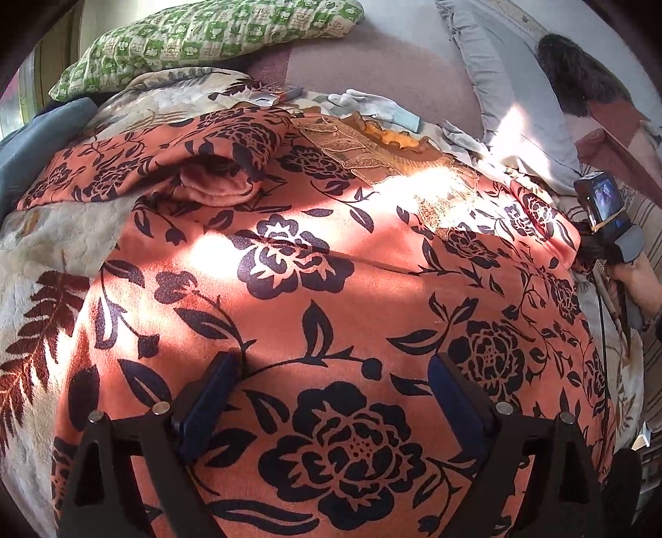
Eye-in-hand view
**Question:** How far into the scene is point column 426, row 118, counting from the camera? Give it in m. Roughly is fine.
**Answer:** Approximately 0.45 m.

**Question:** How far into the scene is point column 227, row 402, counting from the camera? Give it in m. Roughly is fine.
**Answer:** Approximately 0.09 m.

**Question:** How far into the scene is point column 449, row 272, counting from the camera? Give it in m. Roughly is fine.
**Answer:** Approximately 0.19 m.

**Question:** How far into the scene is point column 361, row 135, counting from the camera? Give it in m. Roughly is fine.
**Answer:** Approximately 0.30 m.

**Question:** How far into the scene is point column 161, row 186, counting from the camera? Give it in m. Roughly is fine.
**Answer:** Approximately 0.15 m.

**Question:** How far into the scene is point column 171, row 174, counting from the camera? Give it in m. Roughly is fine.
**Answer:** Approximately 0.16 m.

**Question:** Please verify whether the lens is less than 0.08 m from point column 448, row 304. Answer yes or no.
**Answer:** No

